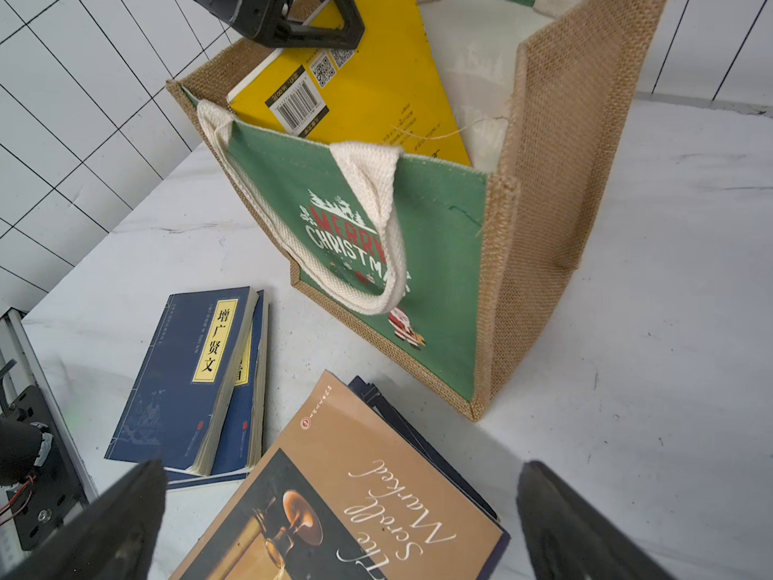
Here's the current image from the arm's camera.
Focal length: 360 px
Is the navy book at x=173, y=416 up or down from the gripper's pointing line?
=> In the gripper frame, the vertical direction toward the navy book at x=173, y=416 is down.
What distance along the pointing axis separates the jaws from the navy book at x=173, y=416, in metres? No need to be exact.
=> 0.20 m more.
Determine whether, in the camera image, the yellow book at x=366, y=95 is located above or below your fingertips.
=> The yellow book at x=366, y=95 appears above the fingertips in the camera image.
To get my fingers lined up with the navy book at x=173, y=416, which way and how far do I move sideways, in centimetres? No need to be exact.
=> That's 17 cm to the left.
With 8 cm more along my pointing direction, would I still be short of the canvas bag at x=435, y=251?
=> yes
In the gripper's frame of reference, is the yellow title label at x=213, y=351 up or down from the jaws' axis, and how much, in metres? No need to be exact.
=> It's 0.16 m down in the gripper's frame.
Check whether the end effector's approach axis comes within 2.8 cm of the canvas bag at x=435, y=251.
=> no
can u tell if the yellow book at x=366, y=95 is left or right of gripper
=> Right!
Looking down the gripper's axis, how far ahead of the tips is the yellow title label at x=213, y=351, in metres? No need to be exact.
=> Approx. 0.25 m.
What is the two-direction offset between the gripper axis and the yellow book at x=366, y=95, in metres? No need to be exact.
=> The gripper should go 0.02 m to the right and 0.08 m up.
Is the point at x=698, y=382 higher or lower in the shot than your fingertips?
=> The point at x=698, y=382 is higher in the shot.
